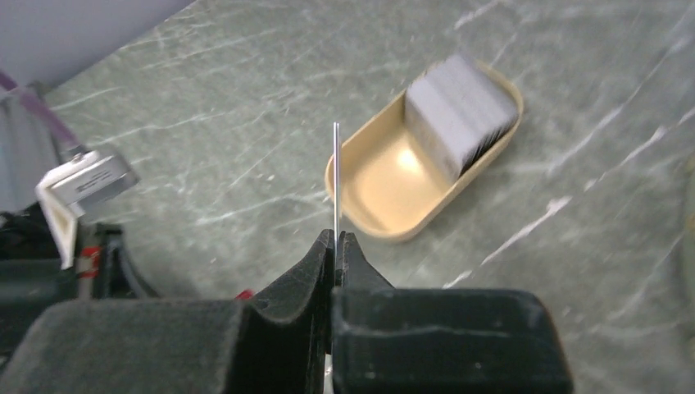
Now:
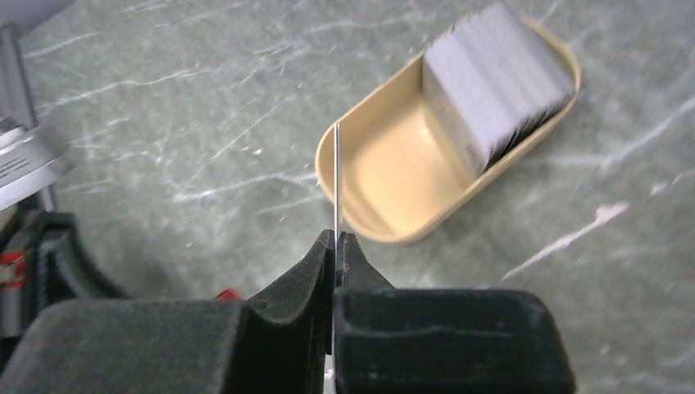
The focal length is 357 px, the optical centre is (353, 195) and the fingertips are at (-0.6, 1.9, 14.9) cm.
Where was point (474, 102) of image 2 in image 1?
[447, 126]
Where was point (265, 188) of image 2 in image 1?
[279, 207]
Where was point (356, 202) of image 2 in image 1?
[358, 211]
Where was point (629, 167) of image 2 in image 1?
[567, 170]
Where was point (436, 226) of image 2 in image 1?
[425, 225]
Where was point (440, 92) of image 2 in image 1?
[420, 120]
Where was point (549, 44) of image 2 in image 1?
[498, 82]
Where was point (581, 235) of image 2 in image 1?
[538, 224]
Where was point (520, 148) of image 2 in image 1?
[484, 158]
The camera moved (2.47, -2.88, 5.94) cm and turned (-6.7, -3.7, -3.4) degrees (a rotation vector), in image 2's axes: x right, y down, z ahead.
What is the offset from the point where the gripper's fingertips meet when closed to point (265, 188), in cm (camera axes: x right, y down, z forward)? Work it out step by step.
Match in image 1: (279, 207)
Lens distortion: small
Without the rotation = (279, 207) rotated by (6.7, 3.7, 3.4) degrees = (303, 162)
Parallax in x = 303 - 265 = 38 px
Pixels from centre = 303 - 353 = -50 px
Depth = (focal length * move right - pixels from centre * move ahead) / parallax = (357 * 2.47 - (-50) * 5.94) / 38 = (881.79 - (-297)) / 38 = 1178.79 / 38 = 31.0 cm
Right of the camera = (x - centre x) * depth / focal length = (265 - 353) * 31.0 / 357 = -7.6 cm
Down from the camera = (y - centre y) * depth / focal length = (188 - 195) * 31.0 / 357 = -0.6 cm
From the fingertips = (right, down, depth) - fingertips = (-7.6, -0.6, 31.0) - (-0.6, 1.9, 14.9) = (-7.0, -2.5, 16.1) cm
Between the fingers? no
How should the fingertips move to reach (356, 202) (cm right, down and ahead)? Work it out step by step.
Match in image 1: (358, 211)
Lens distortion: small
Without the rotation = (358, 211) rotated by (6.7, 3.7, 3.4) degrees = (381, 170)
Parallax in y = 170 - 202 = -32 px
Pixels from centre = 170 - 195 = -25 px
Depth = (focal length * move down - pixels from centre * move ahead) / parallax = (357 * (-2.88) - (-25) * 5.94) / (-32) = (-1028.16 - (-148.5)) / (-32) = -879.66 / (-32) = 27.5 cm
Right of the camera = (x - centre x) * depth / focal length = (356 - 353) * 27.5 / 357 = 0.2 cm
Down from the camera = (y - centre y) * depth / focal length = (202 - 195) * 27.5 / 357 = 0.5 cm
From the fingertips = (right, down, depth) - fingertips = (0.2, 0.5, 27.5) - (-0.6, 1.9, 14.9) = (0.8, -1.4, 12.6) cm
Between the fingers? no
